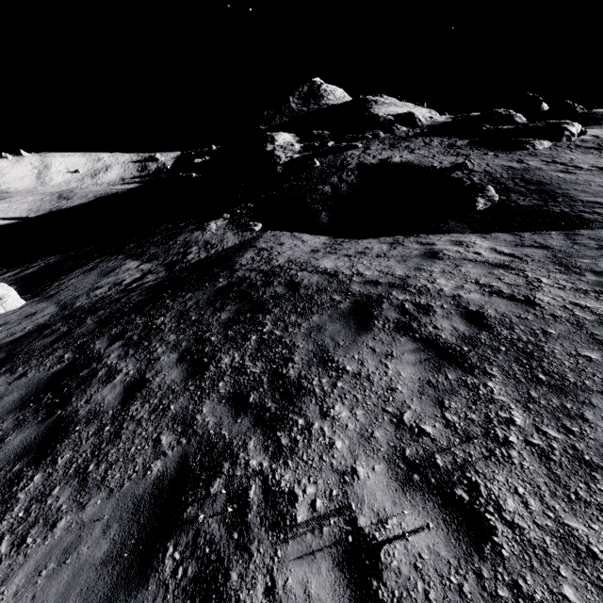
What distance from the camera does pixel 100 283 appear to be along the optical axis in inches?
477

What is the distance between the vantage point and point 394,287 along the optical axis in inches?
256

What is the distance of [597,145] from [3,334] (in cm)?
3116

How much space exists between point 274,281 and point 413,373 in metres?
4.83

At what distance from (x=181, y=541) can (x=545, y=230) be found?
1182cm

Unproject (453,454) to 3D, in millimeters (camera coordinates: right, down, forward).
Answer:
(1622, 1632, 3213)

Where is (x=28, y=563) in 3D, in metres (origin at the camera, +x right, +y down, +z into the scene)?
(-2.55, 2.45, 2.82)

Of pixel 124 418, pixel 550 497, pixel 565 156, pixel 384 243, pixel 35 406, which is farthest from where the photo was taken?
pixel 565 156

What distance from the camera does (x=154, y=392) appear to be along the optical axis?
4.76m

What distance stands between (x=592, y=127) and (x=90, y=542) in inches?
2167

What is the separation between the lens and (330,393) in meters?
4.08

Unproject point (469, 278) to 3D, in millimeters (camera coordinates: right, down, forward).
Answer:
(3693, -507, 6621)

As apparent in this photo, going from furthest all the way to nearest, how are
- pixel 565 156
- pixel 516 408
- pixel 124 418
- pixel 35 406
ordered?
pixel 565 156, pixel 35 406, pixel 124 418, pixel 516 408

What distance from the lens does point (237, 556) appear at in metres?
2.62

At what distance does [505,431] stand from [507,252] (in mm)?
6592

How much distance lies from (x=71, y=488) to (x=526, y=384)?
5.68m

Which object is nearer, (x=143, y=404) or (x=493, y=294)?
(x=143, y=404)

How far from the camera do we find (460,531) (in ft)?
8.61

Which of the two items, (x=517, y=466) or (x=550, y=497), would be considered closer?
(x=550, y=497)

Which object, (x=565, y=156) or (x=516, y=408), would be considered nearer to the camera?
(x=516, y=408)

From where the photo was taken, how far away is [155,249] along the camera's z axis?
51.1 ft

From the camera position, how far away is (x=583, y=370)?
396cm

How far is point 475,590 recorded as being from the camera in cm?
230
